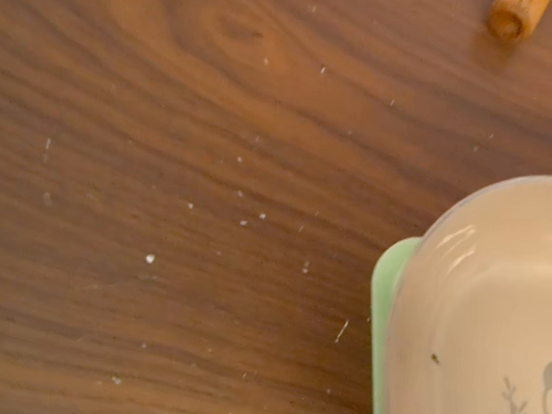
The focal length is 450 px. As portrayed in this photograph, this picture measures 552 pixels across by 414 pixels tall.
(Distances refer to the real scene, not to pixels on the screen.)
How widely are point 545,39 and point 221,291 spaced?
189 millimetres

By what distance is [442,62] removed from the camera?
0.671ft

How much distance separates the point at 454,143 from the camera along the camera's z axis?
19.5 centimetres

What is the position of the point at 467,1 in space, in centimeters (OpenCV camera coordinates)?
(9.3, -9.3, 21.2)

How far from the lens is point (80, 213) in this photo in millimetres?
193

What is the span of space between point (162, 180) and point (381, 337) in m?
0.104

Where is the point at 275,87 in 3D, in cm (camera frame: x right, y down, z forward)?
(0.2, -4.7, 20.3)

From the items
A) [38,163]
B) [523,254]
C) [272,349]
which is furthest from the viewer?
[38,163]

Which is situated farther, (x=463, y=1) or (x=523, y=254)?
(x=463, y=1)

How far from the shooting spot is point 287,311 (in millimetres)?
179

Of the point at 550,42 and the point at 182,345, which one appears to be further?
the point at 550,42

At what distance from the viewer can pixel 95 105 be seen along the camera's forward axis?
20.3cm

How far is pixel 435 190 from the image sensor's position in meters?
0.190

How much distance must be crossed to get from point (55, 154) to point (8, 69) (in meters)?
0.036

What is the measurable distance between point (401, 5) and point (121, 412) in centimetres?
19.7

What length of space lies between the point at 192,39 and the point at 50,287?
0.106 m

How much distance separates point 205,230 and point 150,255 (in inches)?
0.85

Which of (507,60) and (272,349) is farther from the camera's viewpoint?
(507,60)

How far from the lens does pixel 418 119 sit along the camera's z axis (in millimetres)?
198

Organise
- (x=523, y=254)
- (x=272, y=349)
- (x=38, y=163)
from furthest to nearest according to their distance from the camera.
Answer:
(x=38, y=163) → (x=272, y=349) → (x=523, y=254)

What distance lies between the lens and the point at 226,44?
0.208 metres

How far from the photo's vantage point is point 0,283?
0.188 m

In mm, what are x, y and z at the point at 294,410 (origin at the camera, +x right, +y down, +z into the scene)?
(8, 73, 170)
